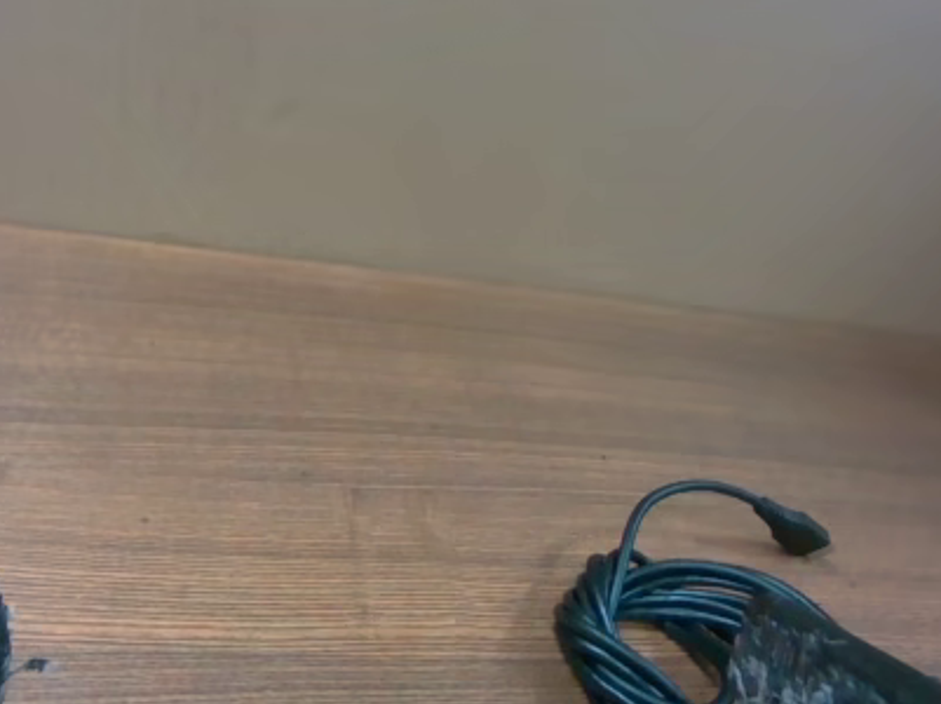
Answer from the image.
To be in line with the plug, the fingertips should slide 22.2 cm right.
The remaining forward travel before the fingers are even with the plug is 24.7 cm.
